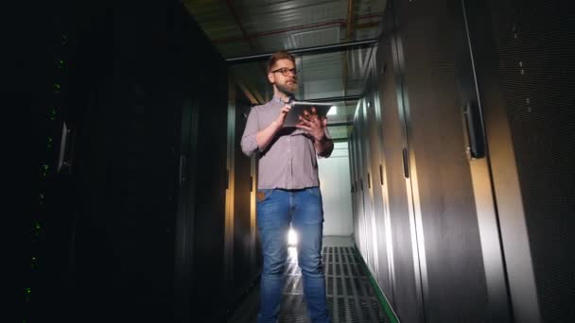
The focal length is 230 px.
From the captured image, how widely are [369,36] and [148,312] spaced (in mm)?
3596

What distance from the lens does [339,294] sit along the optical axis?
90.4 inches

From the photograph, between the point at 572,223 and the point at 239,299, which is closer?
the point at 572,223

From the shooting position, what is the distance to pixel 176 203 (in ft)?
4.30

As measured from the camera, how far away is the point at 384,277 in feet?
6.33

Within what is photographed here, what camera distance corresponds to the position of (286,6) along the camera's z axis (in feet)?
8.32

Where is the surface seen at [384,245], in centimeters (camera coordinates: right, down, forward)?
(78, 67, 187)

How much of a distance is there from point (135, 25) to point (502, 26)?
52.3 inches

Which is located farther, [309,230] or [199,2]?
[199,2]

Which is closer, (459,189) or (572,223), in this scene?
(572,223)

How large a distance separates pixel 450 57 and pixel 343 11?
2349 millimetres

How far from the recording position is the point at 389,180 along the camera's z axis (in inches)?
64.0

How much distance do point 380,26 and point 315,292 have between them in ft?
5.70

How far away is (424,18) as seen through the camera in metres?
0.93

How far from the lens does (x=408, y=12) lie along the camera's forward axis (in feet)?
3.52

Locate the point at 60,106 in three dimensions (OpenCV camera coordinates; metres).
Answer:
(-0.70, -0.17, 0.71)

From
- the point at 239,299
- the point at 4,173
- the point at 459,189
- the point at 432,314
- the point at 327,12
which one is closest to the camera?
the point at 4,173

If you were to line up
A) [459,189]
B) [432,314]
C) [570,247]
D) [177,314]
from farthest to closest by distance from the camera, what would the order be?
[177,314] → [432,314] → [459,189] → [570,247]

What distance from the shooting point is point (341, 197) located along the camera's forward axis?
666 cm

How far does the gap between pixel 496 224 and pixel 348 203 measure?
20.3ft

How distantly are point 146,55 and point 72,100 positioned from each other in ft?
1.62

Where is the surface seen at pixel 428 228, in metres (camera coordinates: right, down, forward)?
(0.61, 0.29, 1.00)

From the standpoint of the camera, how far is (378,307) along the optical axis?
2.01 meters
